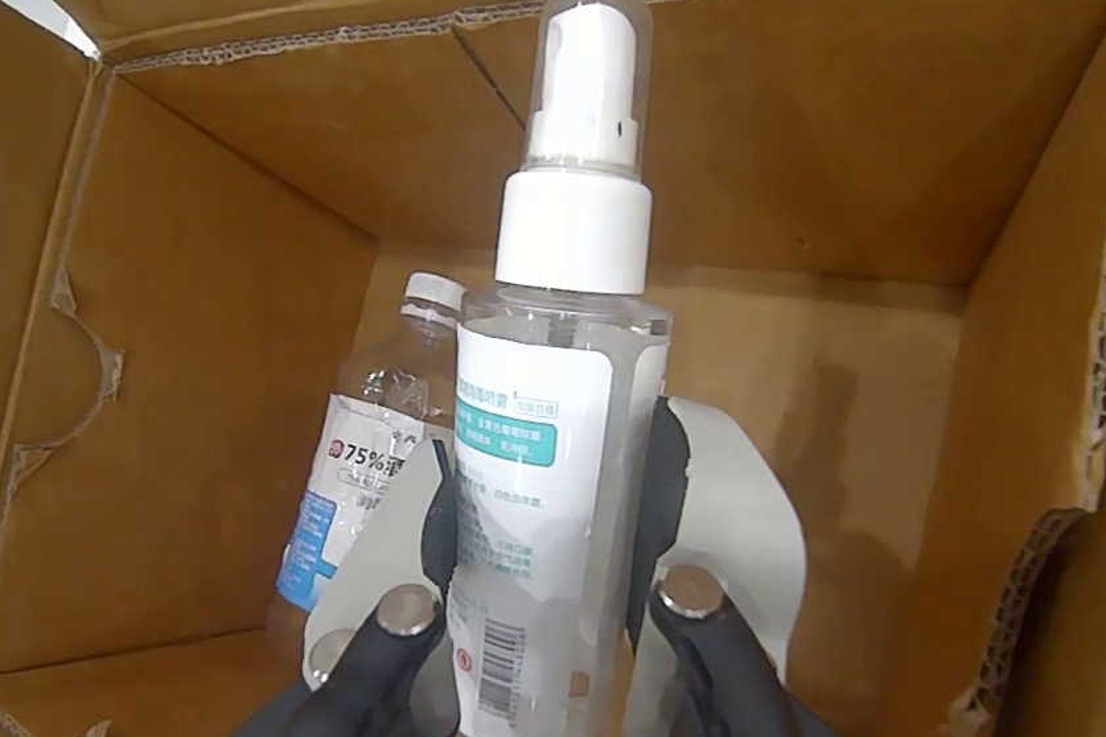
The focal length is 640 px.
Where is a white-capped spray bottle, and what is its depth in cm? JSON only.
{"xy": [559, 355], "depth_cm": 10.1}
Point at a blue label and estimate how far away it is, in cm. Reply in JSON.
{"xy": [512, 437], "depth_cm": 10.6}
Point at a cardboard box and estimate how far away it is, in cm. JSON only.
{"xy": [54, 307], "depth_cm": 21.8}
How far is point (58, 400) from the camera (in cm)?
22.5
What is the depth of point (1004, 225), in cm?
18.1
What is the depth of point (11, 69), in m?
0.194
